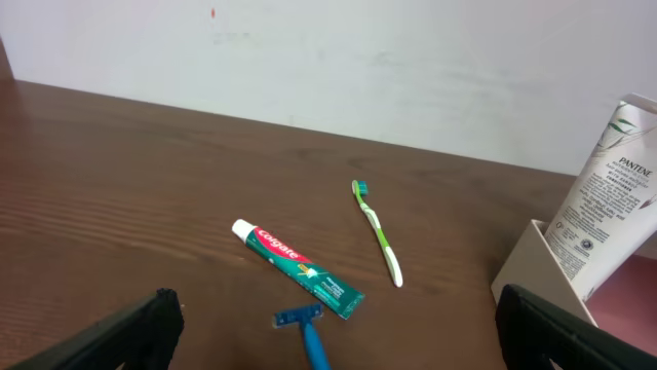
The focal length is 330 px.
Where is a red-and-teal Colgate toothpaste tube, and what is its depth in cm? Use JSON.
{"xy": [341, 297], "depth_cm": 29.3}
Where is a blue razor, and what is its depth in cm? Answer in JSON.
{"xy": [302, 315], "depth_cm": 28.1}
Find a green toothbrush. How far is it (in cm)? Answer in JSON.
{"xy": [359, 186], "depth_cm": 45.5}
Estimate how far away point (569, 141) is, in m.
0.604
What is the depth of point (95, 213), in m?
0.345
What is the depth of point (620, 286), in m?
0.375
